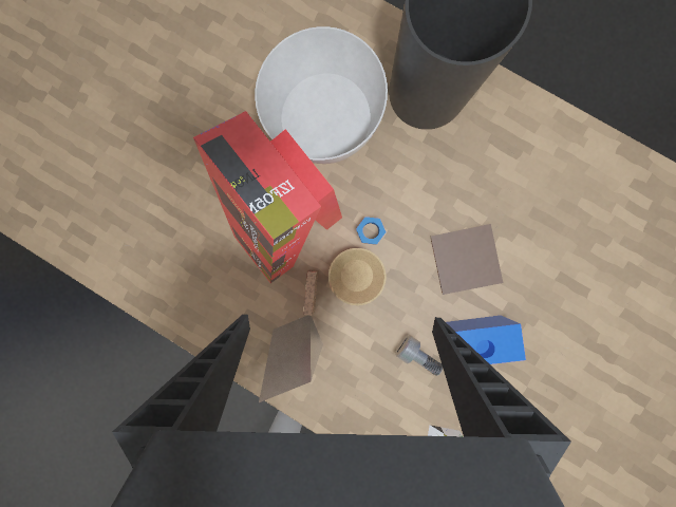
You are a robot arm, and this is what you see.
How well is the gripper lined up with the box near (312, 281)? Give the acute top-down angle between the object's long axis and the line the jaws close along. 85 degrees
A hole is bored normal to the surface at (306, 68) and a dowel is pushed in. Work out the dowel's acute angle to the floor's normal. 73 degrees
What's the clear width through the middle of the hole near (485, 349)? 0.025 m
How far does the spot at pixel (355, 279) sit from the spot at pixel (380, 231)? 0.082 m
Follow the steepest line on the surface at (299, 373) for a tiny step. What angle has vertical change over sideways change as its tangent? 69 degrees
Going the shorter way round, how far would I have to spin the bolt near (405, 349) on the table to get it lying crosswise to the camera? 34 degrees
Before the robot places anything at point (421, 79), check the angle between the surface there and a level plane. 89 degrees
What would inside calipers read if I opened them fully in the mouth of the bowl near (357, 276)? 0.079 m
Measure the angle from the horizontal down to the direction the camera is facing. 87 degrees
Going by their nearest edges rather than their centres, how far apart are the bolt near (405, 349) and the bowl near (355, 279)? 0.075 m
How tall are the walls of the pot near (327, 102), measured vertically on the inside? 0.069 m
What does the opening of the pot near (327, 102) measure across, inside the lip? 0.171 m
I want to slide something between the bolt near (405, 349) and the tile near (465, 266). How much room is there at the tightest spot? 0.078 m
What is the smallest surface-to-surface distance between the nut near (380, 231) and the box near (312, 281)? 0.080 m
